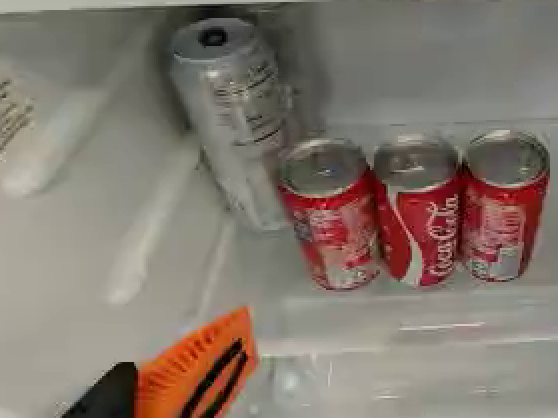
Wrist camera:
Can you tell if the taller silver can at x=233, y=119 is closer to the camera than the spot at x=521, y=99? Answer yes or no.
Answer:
Yes
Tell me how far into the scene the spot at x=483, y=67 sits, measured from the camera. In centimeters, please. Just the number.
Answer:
45.5
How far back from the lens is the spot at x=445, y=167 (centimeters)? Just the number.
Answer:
28.8
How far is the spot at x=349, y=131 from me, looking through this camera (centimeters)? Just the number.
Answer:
52.2
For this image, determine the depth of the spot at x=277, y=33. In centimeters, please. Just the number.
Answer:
42.4
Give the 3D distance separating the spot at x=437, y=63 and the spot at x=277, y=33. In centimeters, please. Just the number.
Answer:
16.0
